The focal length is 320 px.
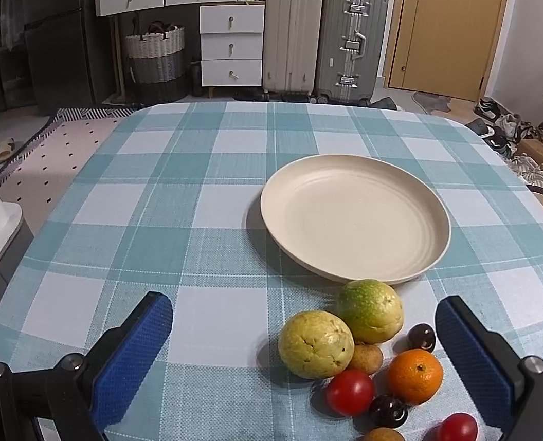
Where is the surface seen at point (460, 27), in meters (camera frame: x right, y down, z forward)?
(1.660, -1.736, 2.071)

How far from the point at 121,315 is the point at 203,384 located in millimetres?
102

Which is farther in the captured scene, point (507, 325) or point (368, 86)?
point (368, 86)

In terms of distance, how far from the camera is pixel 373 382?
8.63 inches

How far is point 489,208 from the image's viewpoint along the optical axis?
0.384 m

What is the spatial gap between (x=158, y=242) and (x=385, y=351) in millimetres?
253

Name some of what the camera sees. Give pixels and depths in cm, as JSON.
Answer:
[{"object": "fruits", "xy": [351, 393], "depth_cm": 19.1}, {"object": "bare plate", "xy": [355, 224], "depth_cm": 35.2}, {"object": "table", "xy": [158, 199], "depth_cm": 38.7}]

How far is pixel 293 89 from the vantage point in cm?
192.7

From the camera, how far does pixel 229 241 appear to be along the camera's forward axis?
0.337 metres

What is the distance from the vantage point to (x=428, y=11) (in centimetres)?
200.9

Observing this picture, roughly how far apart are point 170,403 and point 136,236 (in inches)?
7.63

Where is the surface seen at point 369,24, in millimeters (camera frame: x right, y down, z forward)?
(569, -1189, 1583)

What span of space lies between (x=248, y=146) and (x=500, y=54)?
3.177 meters

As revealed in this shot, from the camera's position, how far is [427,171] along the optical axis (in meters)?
0.447

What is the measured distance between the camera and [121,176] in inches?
16.86

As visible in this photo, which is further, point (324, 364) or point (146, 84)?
point (146, 84)

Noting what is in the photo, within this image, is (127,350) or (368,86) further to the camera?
(368,86)

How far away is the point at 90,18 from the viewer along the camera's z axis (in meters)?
1.520
